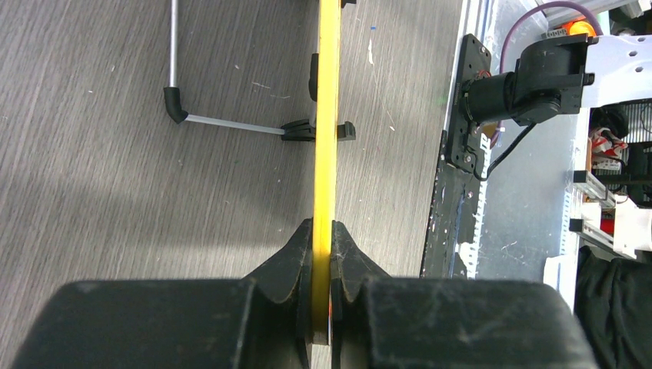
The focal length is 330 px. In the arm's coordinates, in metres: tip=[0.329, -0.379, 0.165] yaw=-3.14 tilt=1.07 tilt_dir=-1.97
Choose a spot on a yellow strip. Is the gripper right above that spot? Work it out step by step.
Yellow strip: at (324, 200)
Where the gripper would land: (217, 217)
Error right in the picture: about -0.026 m, after correcting for the viewing angle (in raw pixels, the point is right of the landing spot)
Error up in the picture: about 0.011 m
Picture right, in the arm's axes = (cos(yaw), sin(yaw)) = (cos(-3.14), sin(-3.14)) = (-1.000, -0.002)
Picture up, in the arm's axes = (-sin(yaw), cos(yaw)) = (0.002, -1.000)
Move = error right * picture right + error up * picture up = -0.026 * (-1.000, -0.002) + 0.011 * (0.002, -1.000) = (0.026, -0.011) m
New position = tip + move = (0.329, -0.379) + (0.026, -0.011) = (0.355, -0.390) m
Distance to move = sqrt(0.026^2 + (-0.011)^2) = 0.028 m
Lined up (within 0.02 m)? 0.028 >= 0.02, so no
